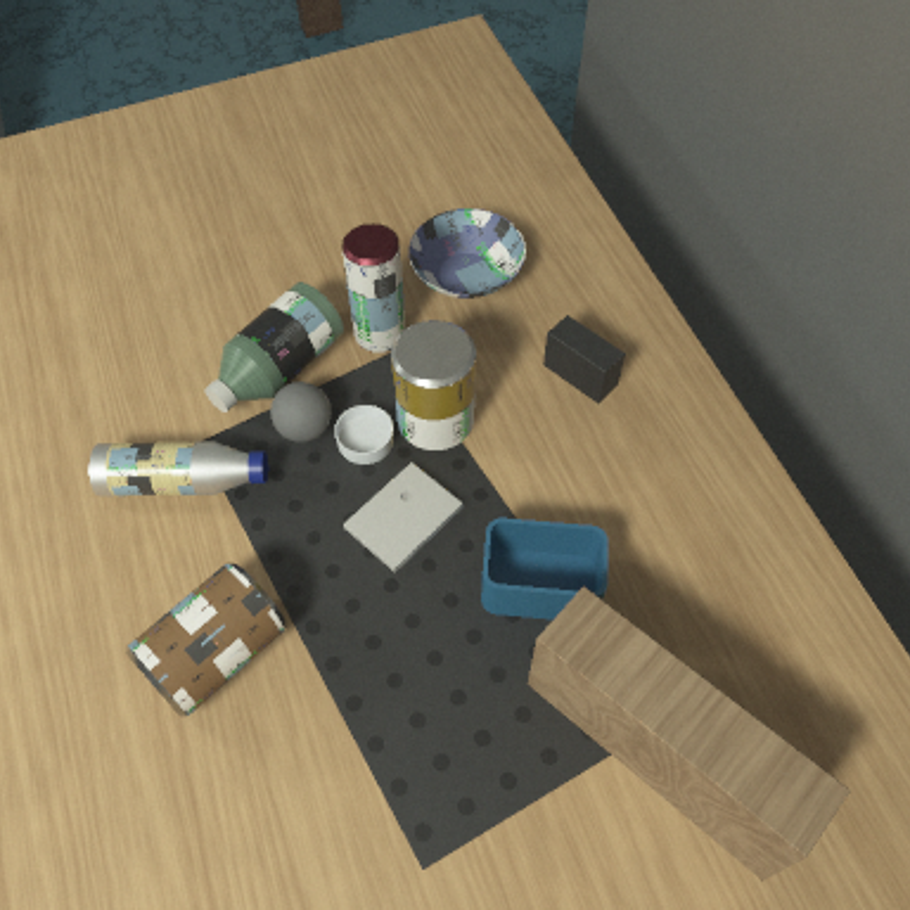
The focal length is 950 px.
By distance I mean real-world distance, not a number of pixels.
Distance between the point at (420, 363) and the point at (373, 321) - 12.1 cm
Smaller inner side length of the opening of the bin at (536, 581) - 5.6 cm
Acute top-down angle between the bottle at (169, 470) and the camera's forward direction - 89°
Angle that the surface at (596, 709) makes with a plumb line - 0°
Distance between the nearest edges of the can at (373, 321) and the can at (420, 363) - 5.8 cm
